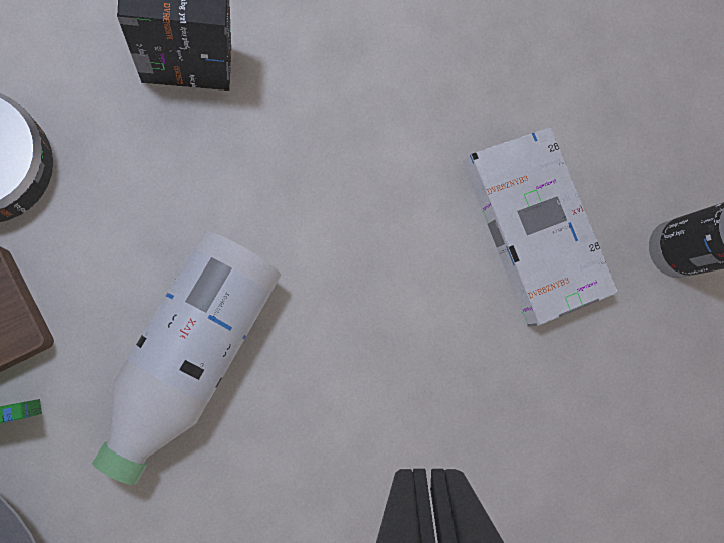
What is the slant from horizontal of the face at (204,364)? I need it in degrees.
About 34 deg.
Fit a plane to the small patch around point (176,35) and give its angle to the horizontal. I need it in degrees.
About 90 deg.
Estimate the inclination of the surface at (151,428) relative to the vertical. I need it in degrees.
About 57 deg.
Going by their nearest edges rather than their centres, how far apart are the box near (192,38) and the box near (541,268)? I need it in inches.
About 7.2 in.
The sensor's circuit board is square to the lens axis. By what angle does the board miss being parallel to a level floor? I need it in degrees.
About 13 deg.
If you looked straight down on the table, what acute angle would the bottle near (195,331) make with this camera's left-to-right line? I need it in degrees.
About 62 deg.
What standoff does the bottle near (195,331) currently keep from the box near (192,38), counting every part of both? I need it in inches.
About 4.4 in.
